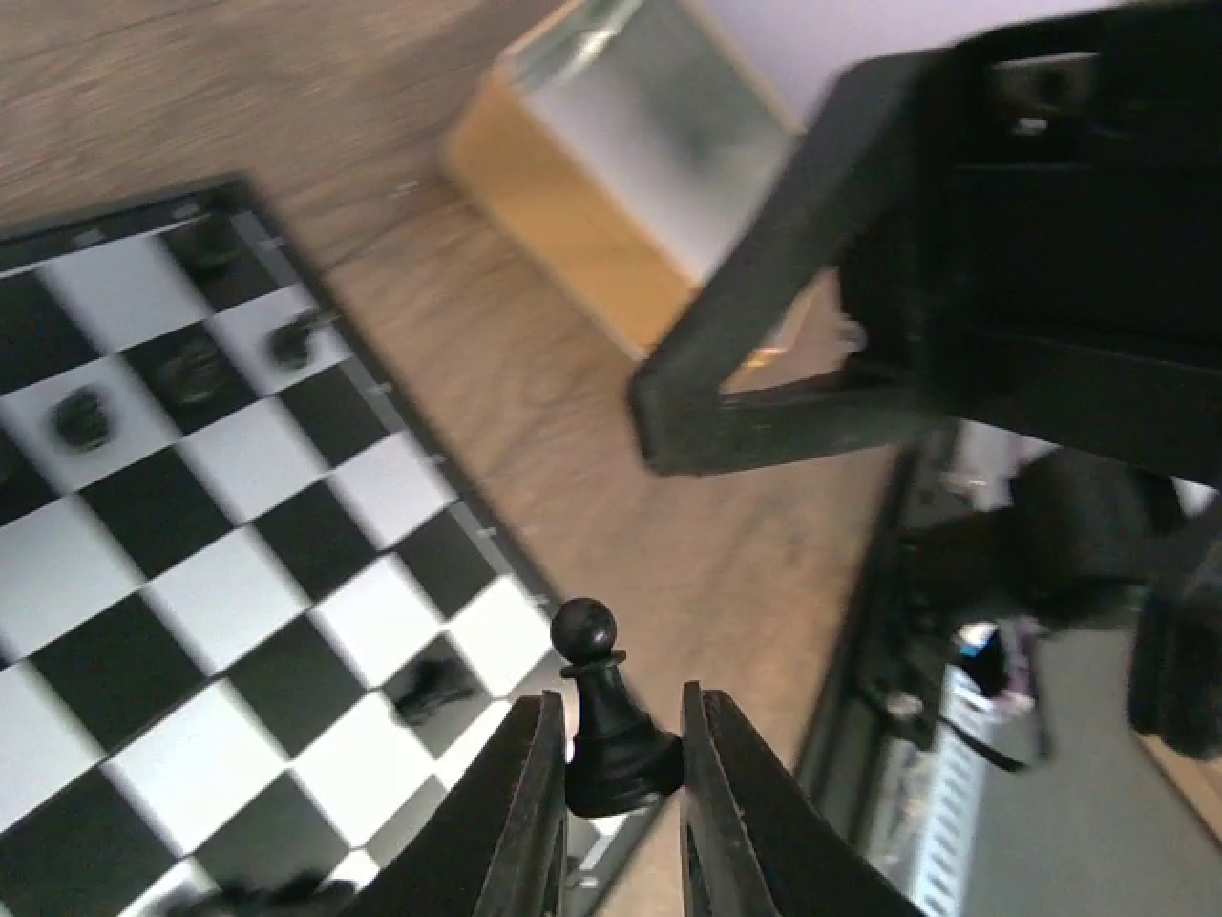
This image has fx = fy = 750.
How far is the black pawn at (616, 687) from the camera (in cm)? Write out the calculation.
Physical size ≈ 2.5 cm
Endpoints: (610, 610), (627, 812)
Size in pixels = √((627 - 610)² + (812 - 610)²) = 203 px
Distance from the camera = focal length × physical size / size in pixels = 750 × 2.5 / 203 = 9.2 cm
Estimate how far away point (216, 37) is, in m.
0.297
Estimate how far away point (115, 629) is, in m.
0.198
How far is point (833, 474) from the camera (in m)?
0.455
